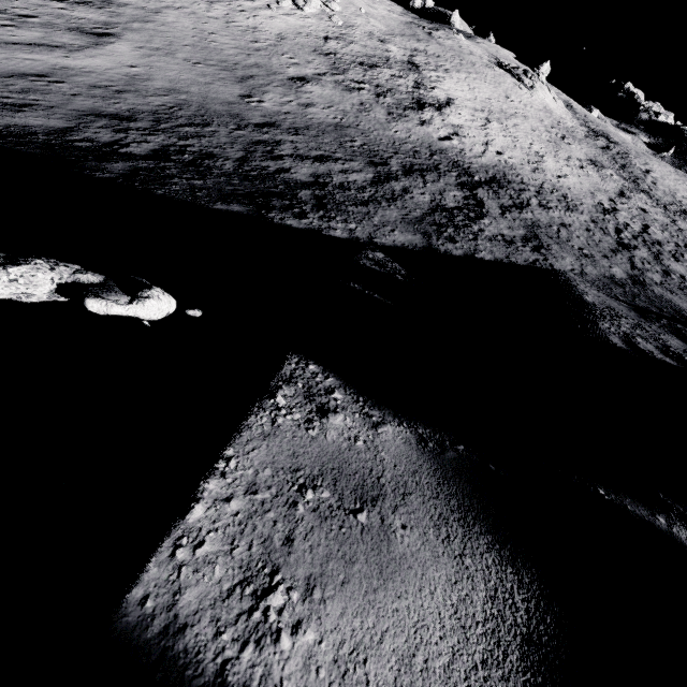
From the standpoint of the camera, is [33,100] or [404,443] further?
[33,100]

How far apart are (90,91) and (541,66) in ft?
262

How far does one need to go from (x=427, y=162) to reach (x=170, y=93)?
9869mm

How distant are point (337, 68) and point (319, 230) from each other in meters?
17.6

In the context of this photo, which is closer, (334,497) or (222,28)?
(334,497)

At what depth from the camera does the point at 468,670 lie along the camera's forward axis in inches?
37.0

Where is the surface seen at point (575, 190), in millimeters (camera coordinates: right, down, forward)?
(12527, -8245, 18516)

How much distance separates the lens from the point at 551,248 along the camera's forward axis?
433 inches

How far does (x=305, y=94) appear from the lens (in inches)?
613

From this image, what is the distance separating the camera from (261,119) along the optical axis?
12.5 m

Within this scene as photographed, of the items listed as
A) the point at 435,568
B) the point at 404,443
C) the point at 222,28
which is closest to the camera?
the point at 435,568

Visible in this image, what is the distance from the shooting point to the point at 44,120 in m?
8.47

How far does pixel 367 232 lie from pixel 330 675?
803 cm

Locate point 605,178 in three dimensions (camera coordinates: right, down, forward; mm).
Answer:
(17955, -11273, 23500)

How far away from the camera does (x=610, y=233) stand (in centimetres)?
1443

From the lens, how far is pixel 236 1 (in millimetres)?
20547

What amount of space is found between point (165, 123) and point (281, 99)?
6390 millimetres

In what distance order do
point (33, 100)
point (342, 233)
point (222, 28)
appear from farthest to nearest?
1. point (222, 28)
2. point (33, 100)
3. point (342, 233)

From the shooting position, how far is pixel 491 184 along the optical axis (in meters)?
14.6

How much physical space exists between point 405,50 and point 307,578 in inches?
1341

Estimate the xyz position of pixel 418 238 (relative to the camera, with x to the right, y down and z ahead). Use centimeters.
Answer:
(186, -261, 857)

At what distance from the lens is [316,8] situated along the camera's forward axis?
2353cm

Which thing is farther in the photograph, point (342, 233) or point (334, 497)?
point (342, 233)
